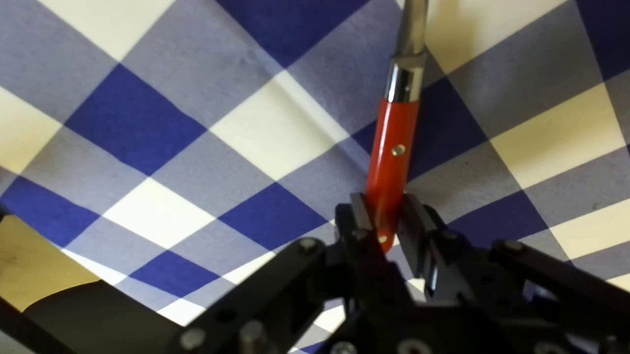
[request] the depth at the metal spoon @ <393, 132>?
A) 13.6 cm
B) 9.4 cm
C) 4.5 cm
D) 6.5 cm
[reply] A
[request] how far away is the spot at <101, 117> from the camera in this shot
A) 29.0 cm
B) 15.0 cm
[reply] B
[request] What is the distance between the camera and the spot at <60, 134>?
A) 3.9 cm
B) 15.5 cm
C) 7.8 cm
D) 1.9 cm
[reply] B
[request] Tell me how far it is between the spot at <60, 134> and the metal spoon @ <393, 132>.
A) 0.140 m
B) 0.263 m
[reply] A
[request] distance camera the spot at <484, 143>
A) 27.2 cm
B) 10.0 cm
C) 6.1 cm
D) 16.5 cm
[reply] D
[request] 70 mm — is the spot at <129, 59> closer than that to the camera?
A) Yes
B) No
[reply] B
